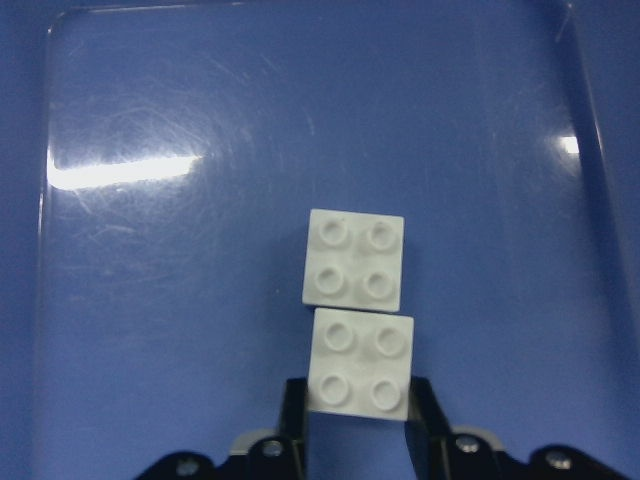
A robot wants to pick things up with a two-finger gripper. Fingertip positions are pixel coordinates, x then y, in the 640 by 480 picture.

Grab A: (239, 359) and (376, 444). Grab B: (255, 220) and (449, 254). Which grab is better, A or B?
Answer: B

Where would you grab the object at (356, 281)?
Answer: [[275, 258], [424, 273]]

